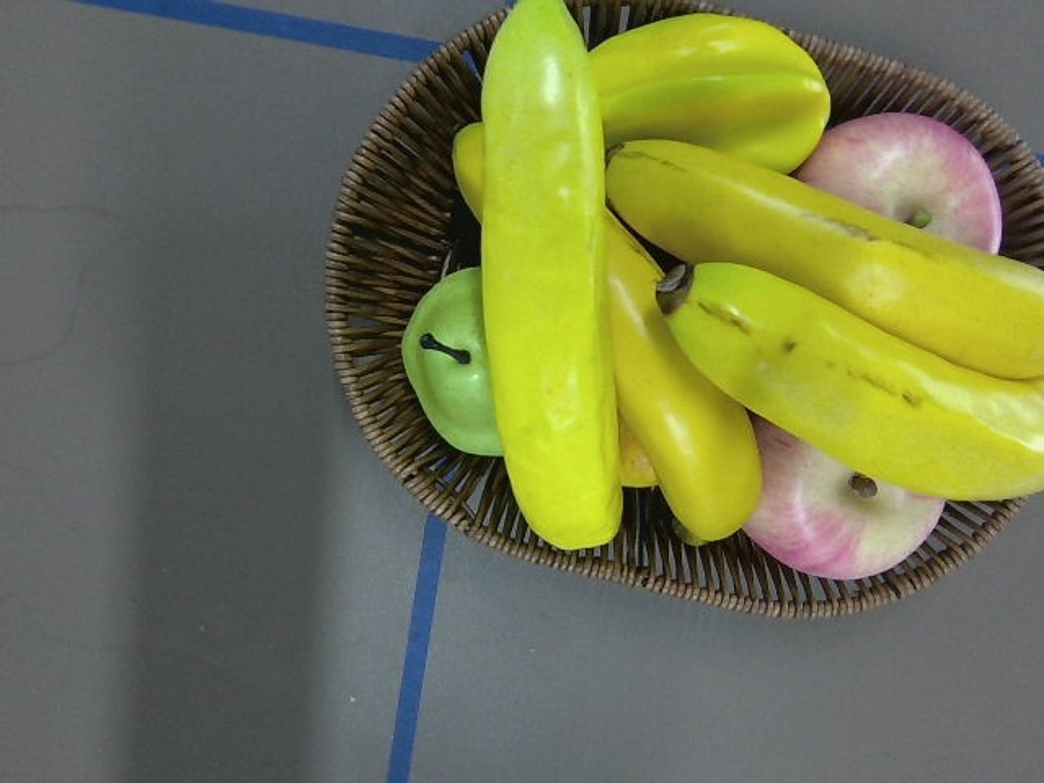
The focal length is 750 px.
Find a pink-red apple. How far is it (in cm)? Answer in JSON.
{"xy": [898, 163], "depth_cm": 26.2}
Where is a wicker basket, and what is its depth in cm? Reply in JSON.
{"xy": [403, 229], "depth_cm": 31.4}
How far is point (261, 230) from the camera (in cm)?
32.9
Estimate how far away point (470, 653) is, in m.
0.355
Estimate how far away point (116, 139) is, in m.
0.321
